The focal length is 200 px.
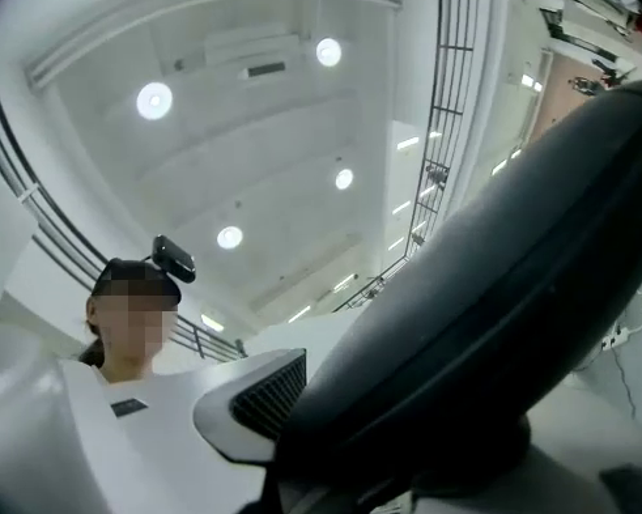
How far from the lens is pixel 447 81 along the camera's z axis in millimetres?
2681

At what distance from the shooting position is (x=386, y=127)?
4820mm

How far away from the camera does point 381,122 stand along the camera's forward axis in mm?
4731

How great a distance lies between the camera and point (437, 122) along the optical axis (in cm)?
344.9

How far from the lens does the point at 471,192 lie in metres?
3.92

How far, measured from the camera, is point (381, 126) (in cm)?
482.2

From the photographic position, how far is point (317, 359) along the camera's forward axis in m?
3.93

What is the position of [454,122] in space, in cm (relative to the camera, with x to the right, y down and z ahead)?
(270.5, -292.5, 309.2)

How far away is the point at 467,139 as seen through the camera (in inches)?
113.83

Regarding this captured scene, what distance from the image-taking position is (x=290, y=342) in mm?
4359
